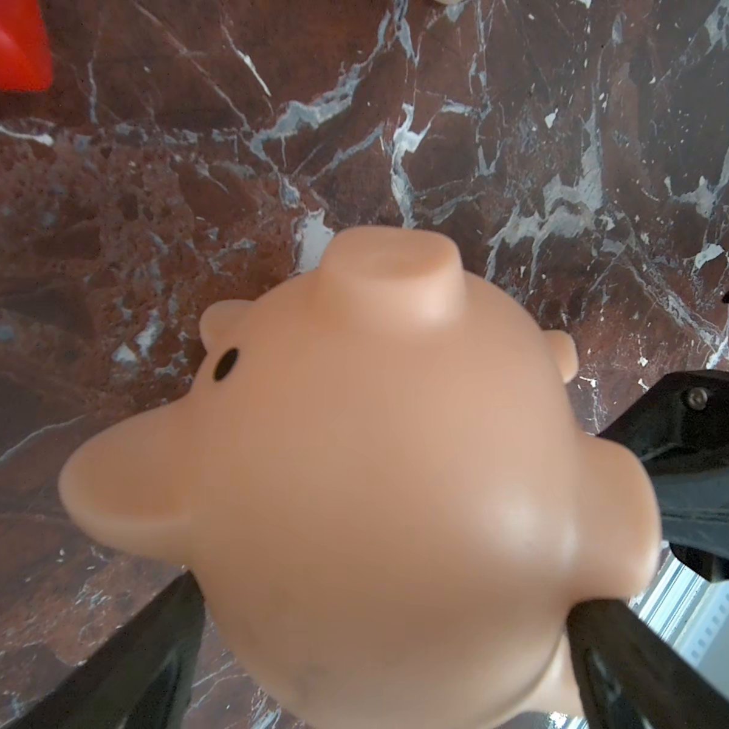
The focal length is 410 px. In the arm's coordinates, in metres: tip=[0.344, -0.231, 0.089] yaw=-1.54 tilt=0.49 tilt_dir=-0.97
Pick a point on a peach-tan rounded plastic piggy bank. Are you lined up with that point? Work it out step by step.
Peach-tan rounded plastic piggy bank: pixel (370, 441)
Where the gripper would land: (383, 593)
Gap right in the image ≈ -0.011 m
Gap up in the image ≈ 0.044 m
Image right, in the arm's axes = (cos(yaw), sin(yaw)) = (cos(-1.54), sin(-1.54)) = (0.031, -1.000)
Image up, in the arm's axes = (-sin(yaw), cos(yaw)) = (1.000, 0.031)
Move = gap right * image right + gap up * image up = -0.011 * (0.031, -1.000) + 0.044 * (1.000, 0.031) = (0.044, 0.012) m
Target = tip + move = (0.344, -0.231) + (0.044, 0.012) = (0.388, -0.219) m
Length of the move = sqrt(0.044^2 + 0.012^2) = 0.046 m
Lined up (within 0.02 m)? 0.046 >= 0.02, so no
